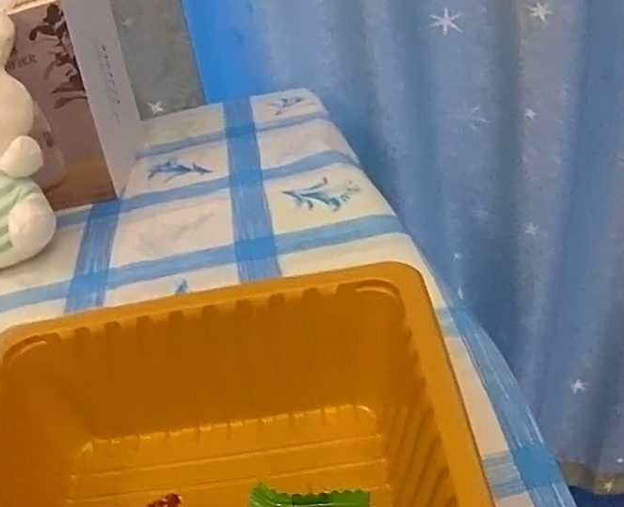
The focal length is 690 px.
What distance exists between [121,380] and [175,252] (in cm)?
16.8

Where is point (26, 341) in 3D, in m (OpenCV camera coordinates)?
(-0.145, 0.041, 0.334)

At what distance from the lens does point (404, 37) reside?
2.339ft

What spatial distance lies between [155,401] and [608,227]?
0.657 m

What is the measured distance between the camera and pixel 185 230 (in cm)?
52.4

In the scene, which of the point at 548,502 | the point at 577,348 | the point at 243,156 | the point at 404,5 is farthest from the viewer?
the point at 577,348

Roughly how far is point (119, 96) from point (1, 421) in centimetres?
40.2

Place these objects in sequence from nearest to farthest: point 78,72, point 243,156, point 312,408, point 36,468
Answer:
point 36,468
point 312,408
point 78,72
point 243,156

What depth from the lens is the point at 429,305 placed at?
1.019 feet

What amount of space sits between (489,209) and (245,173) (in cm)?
33.5

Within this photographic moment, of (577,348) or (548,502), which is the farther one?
(577,348)

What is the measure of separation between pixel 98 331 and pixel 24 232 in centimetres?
19.6

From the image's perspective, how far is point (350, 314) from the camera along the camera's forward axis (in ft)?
1.112

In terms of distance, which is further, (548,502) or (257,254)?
(257,254)

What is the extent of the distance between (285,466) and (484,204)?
54.4 centimetres

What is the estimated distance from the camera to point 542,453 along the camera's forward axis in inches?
12.14

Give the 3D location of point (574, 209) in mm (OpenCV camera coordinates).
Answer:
(307, -59, 785)

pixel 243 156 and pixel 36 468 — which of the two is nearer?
pixel 36 468

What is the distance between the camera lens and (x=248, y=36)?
759mm

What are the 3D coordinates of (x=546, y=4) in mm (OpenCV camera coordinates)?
(229, -255, 641)

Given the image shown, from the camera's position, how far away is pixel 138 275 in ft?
1.568

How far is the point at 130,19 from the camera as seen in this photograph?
2.318ft

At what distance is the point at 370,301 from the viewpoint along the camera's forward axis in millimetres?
336
